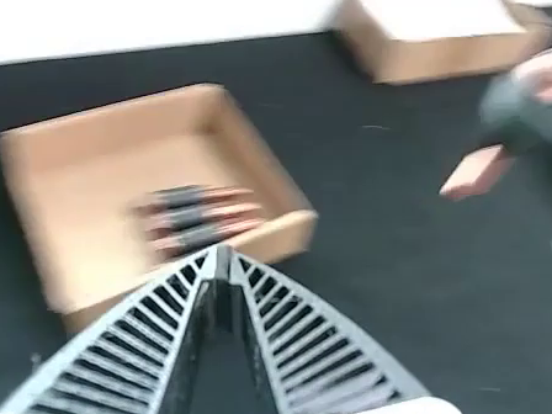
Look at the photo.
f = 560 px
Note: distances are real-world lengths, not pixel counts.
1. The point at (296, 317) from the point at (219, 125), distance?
About 445 mm
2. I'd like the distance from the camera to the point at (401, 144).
About 555 mm
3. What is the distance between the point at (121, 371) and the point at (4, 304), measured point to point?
About 350 mm
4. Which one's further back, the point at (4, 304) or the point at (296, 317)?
The point at (4, 304)
